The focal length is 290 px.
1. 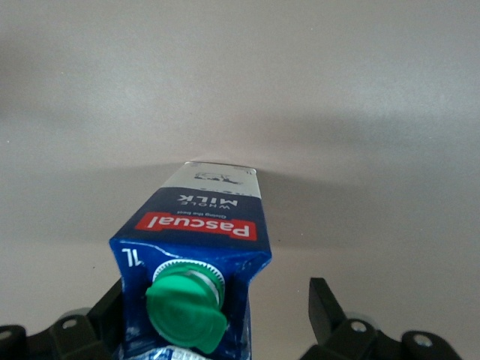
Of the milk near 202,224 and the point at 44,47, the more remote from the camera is the point at 44,47.
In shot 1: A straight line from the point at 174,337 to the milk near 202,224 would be 52 millimeters long.
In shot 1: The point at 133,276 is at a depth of 126 millimeters.
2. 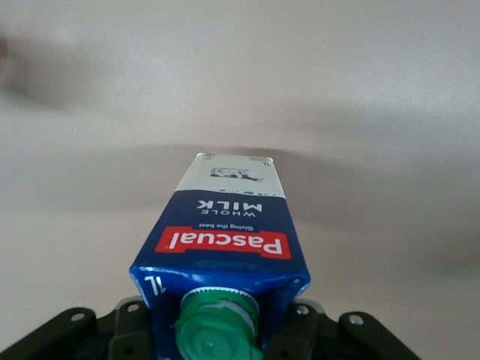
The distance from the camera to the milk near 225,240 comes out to 131 millimeters.
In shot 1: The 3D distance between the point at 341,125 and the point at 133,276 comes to 248 millimeters.
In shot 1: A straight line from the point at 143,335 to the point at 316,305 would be 79 millimeters long.
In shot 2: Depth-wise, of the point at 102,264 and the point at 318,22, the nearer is the point at 318,22.
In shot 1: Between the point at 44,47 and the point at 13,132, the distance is 93 millimeters.
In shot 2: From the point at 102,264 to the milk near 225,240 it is 365 millimeters.
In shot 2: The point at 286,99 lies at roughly 358 millimeters from the camera.
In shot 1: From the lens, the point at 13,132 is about 296 millimeters away.
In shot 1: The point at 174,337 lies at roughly 117 millimeters from the camera.
